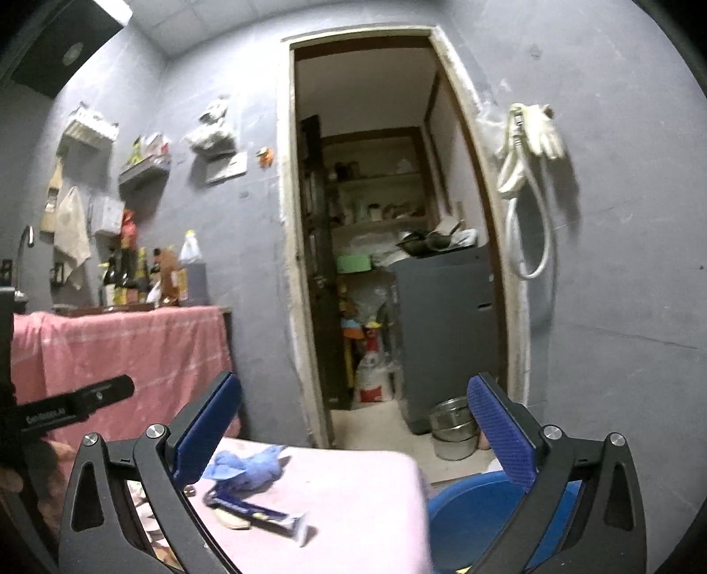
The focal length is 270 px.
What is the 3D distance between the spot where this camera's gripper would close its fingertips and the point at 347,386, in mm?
1612

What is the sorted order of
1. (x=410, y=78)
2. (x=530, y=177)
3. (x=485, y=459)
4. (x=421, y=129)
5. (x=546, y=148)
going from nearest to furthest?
(x=546, y=148) < (x=530, y=177) < (x=485, y=459) < (x=410, y=78) < (x=421, y=129)

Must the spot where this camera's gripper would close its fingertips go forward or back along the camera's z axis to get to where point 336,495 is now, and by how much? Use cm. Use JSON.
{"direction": "forward", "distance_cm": 14.9}

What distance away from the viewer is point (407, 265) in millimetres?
1174

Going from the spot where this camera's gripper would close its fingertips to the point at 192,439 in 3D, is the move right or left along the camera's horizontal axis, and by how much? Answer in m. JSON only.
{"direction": "left", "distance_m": 0.050}

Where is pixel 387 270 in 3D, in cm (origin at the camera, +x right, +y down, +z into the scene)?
(20.0, -12.9, 144.9)

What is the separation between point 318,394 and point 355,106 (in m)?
1.957

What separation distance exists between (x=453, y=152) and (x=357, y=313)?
134.0 centimetres

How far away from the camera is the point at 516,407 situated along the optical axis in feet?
0.244

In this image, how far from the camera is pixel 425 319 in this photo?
1.171m

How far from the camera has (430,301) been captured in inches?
46.08

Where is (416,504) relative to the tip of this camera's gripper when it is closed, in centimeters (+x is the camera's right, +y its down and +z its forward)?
(7.6, 21.0, 11.2)

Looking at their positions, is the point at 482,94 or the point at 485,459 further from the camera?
the point at 485,459

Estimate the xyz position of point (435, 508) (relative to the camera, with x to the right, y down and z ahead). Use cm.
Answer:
(12.4, 31.5, 29.2)

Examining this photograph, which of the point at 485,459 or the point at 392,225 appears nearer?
the point at 485,459

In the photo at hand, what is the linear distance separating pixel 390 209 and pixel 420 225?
27.2 cm

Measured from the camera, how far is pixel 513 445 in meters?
0.065

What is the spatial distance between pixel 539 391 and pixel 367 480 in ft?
2.614

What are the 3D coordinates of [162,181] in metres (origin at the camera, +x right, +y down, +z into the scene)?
(-0.804, -0.484, 0.880)

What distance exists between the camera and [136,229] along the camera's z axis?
0.886 metres

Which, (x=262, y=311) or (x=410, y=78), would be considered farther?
(x=410, y=78)

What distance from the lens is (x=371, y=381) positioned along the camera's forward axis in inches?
67.09

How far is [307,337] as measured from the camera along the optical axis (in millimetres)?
859

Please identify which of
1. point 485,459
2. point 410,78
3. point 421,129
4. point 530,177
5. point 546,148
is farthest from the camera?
point 421,129

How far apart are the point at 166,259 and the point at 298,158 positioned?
1.924ft

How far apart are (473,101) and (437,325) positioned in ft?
3.191

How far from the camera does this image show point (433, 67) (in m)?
1.255
